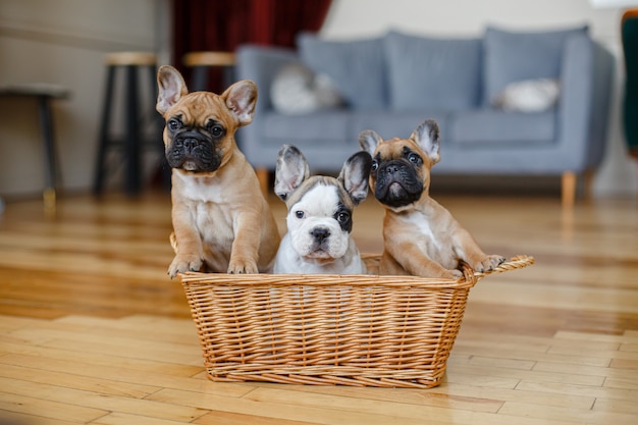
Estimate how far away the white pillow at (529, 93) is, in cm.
460.9
